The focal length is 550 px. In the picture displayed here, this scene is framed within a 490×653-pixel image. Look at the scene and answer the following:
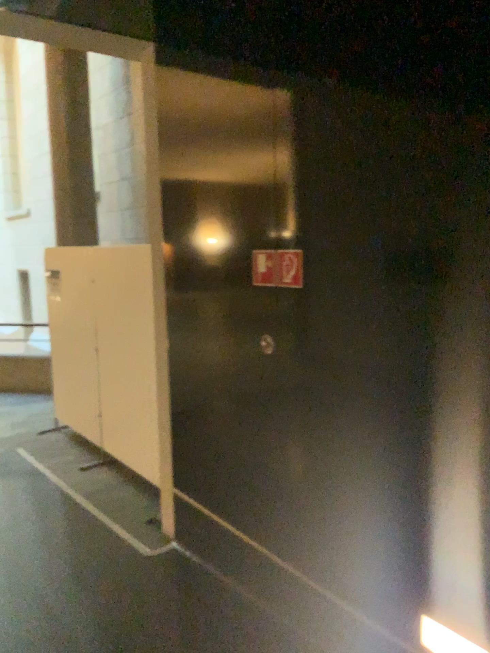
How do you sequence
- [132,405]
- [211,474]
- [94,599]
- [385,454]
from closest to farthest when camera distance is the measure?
[385,454] → [94,599] → [211,474] → [132,405]

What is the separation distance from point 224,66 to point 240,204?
1.98ft

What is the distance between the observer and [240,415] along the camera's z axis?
2.64m

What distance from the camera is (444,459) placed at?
5.67 feet

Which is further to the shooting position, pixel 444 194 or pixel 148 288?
pixel 148 288

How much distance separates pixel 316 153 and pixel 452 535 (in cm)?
140

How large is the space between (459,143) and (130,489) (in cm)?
358

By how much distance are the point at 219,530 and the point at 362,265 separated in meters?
1.82

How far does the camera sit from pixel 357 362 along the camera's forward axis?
79.1 inches

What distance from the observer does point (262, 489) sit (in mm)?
2592

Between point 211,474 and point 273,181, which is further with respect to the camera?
point 211,474

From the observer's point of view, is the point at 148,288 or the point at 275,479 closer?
the point at 275,479

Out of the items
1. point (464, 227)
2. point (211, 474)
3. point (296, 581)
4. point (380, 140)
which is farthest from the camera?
point (211, 474)

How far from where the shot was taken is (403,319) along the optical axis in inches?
71.4

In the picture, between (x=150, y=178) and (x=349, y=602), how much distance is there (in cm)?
236

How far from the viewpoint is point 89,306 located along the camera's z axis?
15.6 feet

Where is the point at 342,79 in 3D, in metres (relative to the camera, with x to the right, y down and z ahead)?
(0.34, -0.84, 1.92)

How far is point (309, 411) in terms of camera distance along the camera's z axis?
224 centimetres

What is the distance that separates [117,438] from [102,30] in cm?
319

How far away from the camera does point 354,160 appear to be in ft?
6.25

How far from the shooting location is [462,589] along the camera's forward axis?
1.72 metres

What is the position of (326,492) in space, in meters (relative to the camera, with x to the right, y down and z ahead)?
(0.33, 0.69, 2.19)

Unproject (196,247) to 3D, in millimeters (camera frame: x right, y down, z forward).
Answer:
(-247, -375, 2865)
